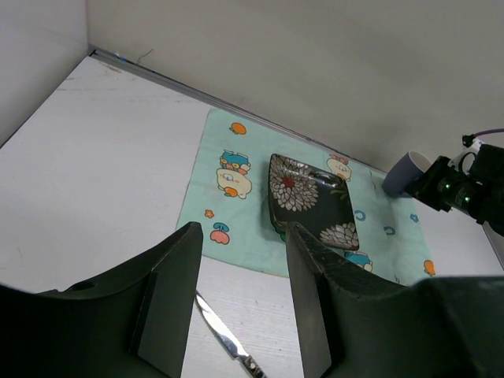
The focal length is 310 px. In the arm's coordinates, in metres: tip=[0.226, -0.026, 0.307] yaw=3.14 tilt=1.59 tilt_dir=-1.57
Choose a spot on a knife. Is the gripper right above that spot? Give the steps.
Knife: pixel (221, 331)
Going straight down, the gripper lands at: (152, 358)
Gap right in the picture: about 0.084 m
Gap up in the picture: about 0.040 m
Picture right, in the arm's axes = (cos(yaw), sin(yaw)) = (cos(3.14), sin(3.14)) = (-1.000, 0.002)
Picture up, in the arm's axes = (-sin(yaw), cos(yaw)) = (-0.002, -1.000)
Move = gap right * picture right + gap up * picture up = 0.084 * (-1.000, 0.002) + 0.040 * (-0.002, -1.000) = (-0.084, -0.040) m
Target = tip + move = (0.226, -0.026) + (-0.084, -0.040) = (0.142, -0.066) m
Distance to move = sqrt((-0.084)^2 + (-0.040)^2) = 0.093 m
Lined up (within 0.02 m)? 0.093 >= 0.02, so no
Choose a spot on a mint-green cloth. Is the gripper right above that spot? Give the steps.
Mint-green cloth: pixel (226, 196)
Going straight down, the gripper lands at: (152, 358)
Gap right in the picture: about 0.077 m
Gap up in the picture: about 0.269 m
Picture right, in the arm's axes = (cos(yaw), sin(yaw)) = (cos(3.14), sin(3.14)) = (-1.000, 0.002)
Picture up, in the arm's axes = (-sin(yaw), cos(yaw)) = (-0.002, -1.000)
Move = gap right * picture right + gap up * picture up = 0.077 * (-1.000, 0.002) + 0.269 * (-0.002, -1.000) = (-0.078, -0.269) m
Target = tip + move = (0.226, -0.026) + (-0.078, -0.269) = (0.148, -0.295) m
Distance to move = sqrt((-0.078)^2 + (-0.269)^2) = 0.280 m
Lined up (within 0.02 m)? 0.280 >= 0.02, so no
